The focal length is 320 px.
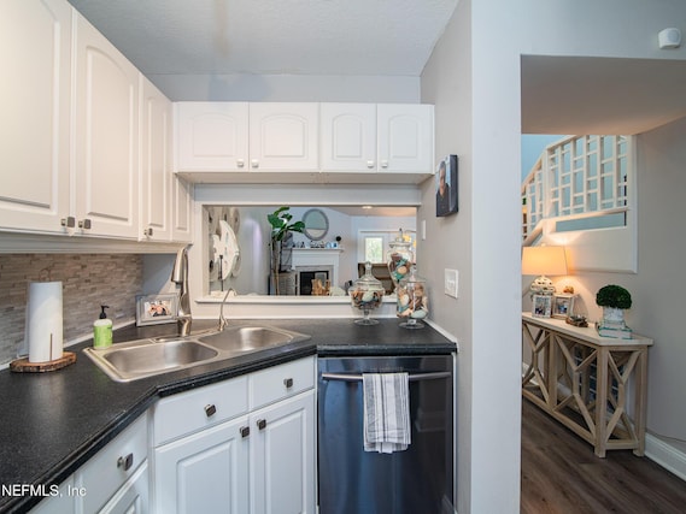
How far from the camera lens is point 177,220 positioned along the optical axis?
1.91m

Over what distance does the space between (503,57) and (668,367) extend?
7.37ft

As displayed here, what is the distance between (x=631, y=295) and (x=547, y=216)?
3.76ft

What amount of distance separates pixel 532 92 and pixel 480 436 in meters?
1.75

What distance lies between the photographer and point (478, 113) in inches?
55.0

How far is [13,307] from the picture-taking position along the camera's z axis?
4.19 ft

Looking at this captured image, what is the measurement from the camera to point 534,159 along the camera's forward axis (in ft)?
15.6

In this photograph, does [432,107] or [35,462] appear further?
[432,107]

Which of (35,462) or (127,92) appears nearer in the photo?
(35,462)

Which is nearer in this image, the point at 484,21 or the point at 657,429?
the point at 484,21

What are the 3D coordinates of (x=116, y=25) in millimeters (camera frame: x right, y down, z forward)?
(-1222, -1247, 1709)

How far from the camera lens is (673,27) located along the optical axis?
1.43 metres

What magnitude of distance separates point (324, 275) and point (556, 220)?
7.71 ft

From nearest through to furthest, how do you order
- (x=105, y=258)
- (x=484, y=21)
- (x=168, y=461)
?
(x=168, y=461), (x=484, y=21), (x=105, y=258)

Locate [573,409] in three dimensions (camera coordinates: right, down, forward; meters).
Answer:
(1.97, 1.31, 2.78)

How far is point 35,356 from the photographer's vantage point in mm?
1212

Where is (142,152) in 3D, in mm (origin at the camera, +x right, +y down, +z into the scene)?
(-979, -513, 1553)

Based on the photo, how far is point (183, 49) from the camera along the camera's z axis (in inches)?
75.5

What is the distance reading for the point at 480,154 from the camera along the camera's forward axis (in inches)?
55.0

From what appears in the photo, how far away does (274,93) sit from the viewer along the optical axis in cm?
218

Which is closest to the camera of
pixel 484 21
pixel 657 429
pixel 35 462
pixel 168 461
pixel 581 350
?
pixel 35 462

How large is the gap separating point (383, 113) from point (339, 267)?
1.23m

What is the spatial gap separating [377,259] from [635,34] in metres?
1.92
